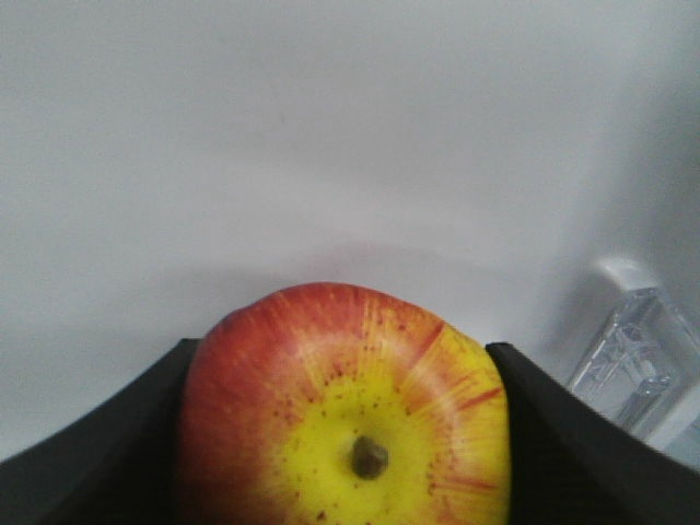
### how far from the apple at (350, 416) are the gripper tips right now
2.5 centimetres.

